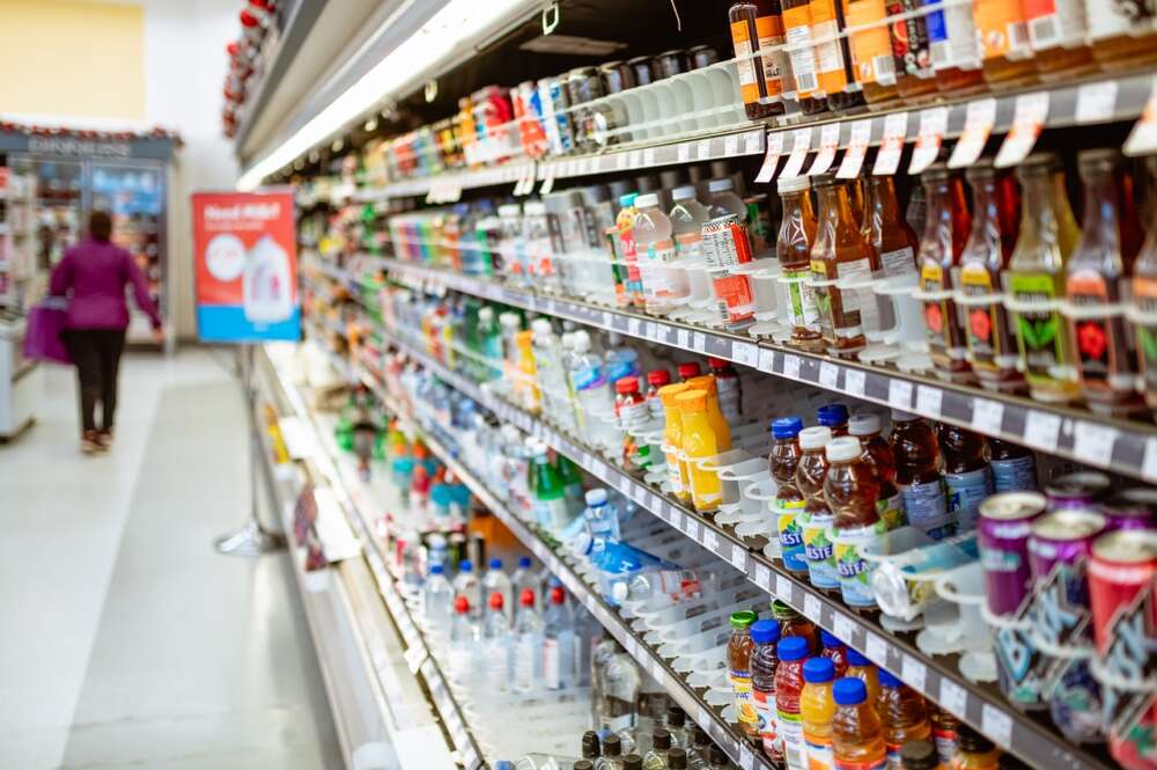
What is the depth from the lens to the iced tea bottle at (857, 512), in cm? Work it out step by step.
Edges: (844, 436), (867, 609)
Physical size across the line of sight ≈ 29.1 cm
Size in the image = √((867 - 844)² + (609 - 436)²) = 175 px
Focal length ≈ 1020 px
Depth = focal length × physical size / size in the image = 1020 × 29.1 / 175 = 169.6 cm
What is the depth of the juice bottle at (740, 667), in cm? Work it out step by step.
Edges: (742, 610), (742, 731)
Physical size across the line of sight ≈ 25.3 cm
Size in the image = 731 - 610 = 121 px
Depth = focal length × physical size / size in the image = 1020 × 25.3 / 121 = 213.3 cm
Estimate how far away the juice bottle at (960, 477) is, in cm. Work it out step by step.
Edges: (940, 422), (964, 532)
Physical size across the line of sight ≈ 19.4 cm
Size in the image = √((964 - 940)² + (532 - 422)²) = 113 px
Depth = focal length × physical size / size in the image = 1020 × 19.4 / 113 = 175.1 cm
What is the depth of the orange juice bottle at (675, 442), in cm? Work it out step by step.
Edges: (679, 382), (680, 500)
Physical size across the line of sight ≈ 27.3 cm
Size in the image = √((680 - 679)² + (500 - 382)²) = 118 px
Depth = focal length × physical size / size in the image = 1020 × 27.3 / 118 = 236.0 cm
